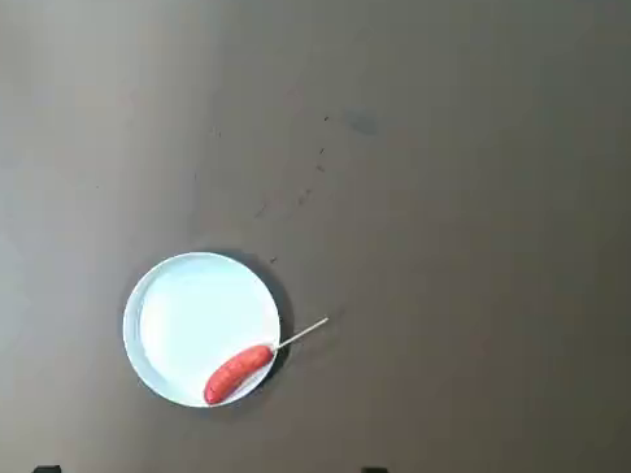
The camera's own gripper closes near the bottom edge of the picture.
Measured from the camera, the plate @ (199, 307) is 592 millimetres away.
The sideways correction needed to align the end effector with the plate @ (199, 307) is 45 millimetres to the left.
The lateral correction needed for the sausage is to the right.
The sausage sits 574 millimetres from the camera.
